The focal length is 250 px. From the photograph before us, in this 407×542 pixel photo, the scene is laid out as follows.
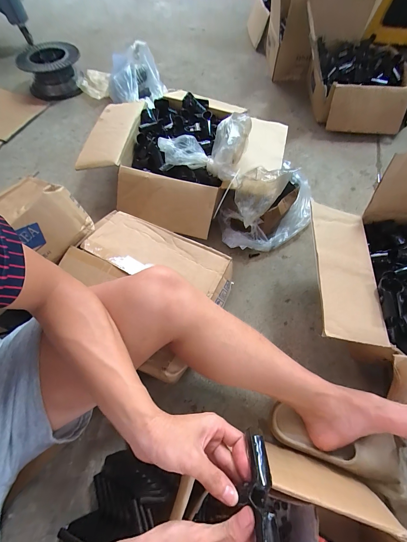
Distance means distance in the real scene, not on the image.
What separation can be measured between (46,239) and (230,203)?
43.0 centimetres

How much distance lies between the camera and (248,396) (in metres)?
0.52

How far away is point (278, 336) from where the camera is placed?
593mm

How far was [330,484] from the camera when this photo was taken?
0.38 meters

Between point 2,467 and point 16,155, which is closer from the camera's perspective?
point 2,467

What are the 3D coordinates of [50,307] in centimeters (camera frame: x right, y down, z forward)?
(-19.7, 4.7, 31.8)

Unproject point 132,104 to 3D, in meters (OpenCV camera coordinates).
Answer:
(-0.233, -0.549, 0.827)

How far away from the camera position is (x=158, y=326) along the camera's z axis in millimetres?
372

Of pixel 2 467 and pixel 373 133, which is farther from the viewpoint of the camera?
pixel 373 133

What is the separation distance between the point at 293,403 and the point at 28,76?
5.090 feet

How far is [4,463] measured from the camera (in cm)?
36.4

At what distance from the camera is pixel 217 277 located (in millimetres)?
502

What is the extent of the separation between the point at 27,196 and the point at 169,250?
1.004ft

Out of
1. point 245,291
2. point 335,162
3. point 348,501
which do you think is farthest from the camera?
point 335,162

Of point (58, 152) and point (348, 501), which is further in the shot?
point (58, 152)

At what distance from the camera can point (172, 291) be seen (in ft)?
1.24

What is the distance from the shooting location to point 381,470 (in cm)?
41.3

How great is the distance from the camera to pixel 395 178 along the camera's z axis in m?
0.51

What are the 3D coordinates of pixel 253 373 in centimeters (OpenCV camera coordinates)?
(8.6, 17.7, 41.7)

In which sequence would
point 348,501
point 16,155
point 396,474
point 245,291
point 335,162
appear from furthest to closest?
point 16,155, point 335,162, point 245,291, point 396,474, point 348,501

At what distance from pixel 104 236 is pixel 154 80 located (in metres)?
0.79

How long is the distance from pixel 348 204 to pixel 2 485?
1.03 m

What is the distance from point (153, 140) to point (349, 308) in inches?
25.67
